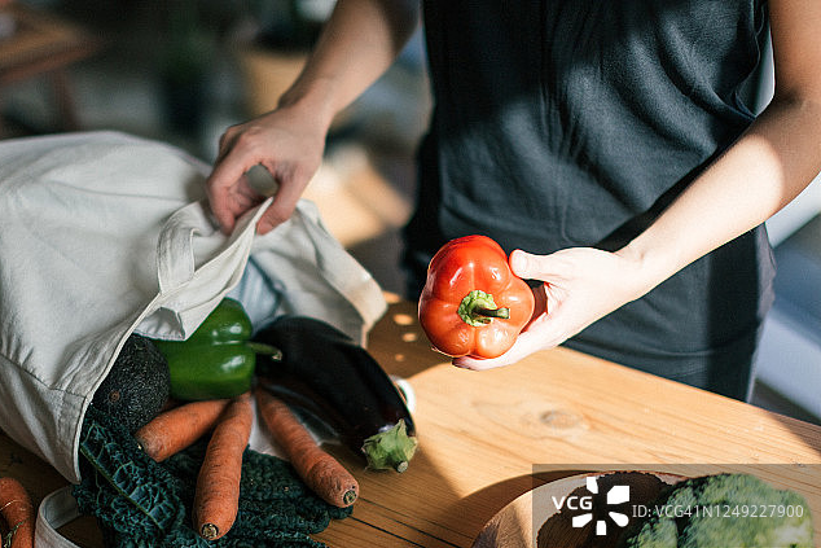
required jaw opening for the carrot @ (223,470):
0.03 m
dist the carrot @ (223,470) to the dark green leafy vegetable @ (168,531):
0.06 m
